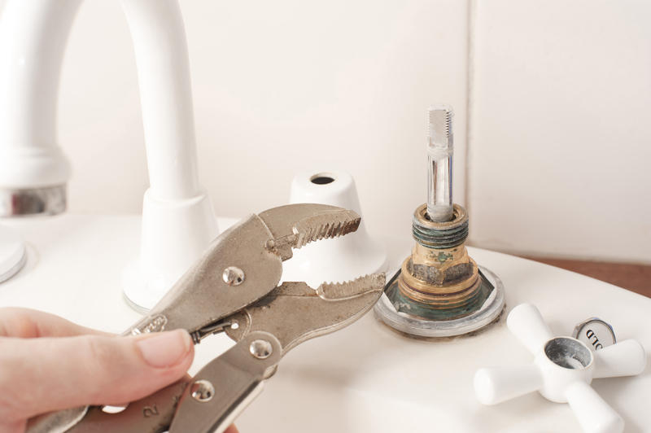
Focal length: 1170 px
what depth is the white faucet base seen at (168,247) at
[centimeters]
Looks like 49.0cm.
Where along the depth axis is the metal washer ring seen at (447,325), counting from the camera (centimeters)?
The metal washer ring seen at (447,325) sits about 47.1cm away.
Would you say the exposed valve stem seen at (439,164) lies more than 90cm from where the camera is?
no
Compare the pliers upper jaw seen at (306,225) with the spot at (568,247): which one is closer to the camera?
The pliers upper jaw seen at (306,225), it seems.
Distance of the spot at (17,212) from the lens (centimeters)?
Depth: 39.0cm.
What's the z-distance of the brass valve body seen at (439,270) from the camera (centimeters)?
47.0cm or so.
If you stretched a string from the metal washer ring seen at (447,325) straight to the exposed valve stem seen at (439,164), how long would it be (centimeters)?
Roughly 6.5cm.
